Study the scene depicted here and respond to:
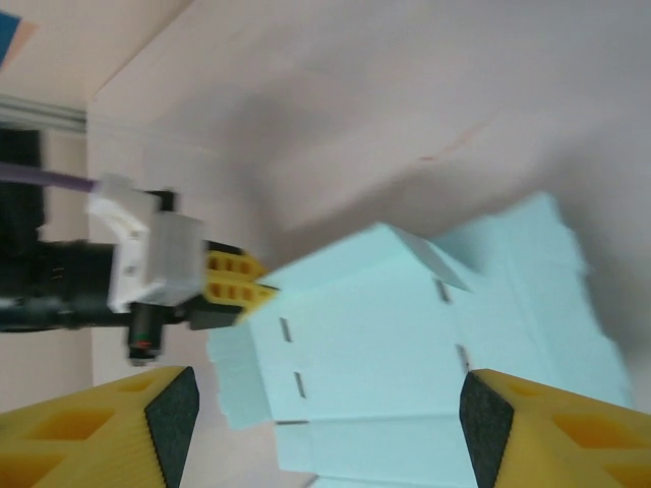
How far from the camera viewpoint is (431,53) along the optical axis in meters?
0.240

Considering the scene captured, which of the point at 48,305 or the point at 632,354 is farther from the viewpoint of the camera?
the point at 48,305

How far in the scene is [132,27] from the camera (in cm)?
48.4

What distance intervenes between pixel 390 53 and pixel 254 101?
14.6 centimetres

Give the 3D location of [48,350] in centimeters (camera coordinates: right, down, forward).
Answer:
(-47.8, 18.4, 68.7)

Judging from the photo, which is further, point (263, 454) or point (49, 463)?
point (263, 454)

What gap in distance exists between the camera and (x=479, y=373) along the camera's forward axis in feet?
0.279

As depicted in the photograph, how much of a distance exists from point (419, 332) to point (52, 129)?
759mm

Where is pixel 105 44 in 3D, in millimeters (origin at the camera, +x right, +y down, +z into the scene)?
(-285, -261, 517)

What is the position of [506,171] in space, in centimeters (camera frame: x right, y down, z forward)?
(9.7, -3.9, 21.1)

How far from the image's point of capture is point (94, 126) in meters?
0.675

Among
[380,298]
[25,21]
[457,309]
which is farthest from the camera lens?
[25,21]

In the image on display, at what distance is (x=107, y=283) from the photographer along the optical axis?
24.7cm

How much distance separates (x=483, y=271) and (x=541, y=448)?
6.60 inches

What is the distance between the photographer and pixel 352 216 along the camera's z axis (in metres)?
0.284

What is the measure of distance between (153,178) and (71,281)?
0.299 metres

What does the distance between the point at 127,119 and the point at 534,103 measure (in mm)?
547

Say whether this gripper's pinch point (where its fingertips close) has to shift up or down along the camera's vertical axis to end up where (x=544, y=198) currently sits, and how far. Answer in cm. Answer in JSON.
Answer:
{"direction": "up", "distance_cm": 5.6}

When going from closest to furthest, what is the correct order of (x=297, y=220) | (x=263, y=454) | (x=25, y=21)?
(x=297, y=220) → (x=263, y=454) → (x=25, y=21)

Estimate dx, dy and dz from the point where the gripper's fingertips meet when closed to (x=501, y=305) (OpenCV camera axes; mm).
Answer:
(94, -1, 118)

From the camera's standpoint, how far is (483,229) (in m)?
0.218

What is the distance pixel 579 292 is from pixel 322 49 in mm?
239

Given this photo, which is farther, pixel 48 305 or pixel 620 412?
pixel 48 305

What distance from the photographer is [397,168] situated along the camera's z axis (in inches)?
10.14

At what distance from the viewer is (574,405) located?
7.1cm

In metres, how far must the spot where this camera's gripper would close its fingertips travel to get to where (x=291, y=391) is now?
0.253

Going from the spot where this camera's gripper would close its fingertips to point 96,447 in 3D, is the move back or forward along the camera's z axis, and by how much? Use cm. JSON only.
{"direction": "back", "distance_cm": 3.6}
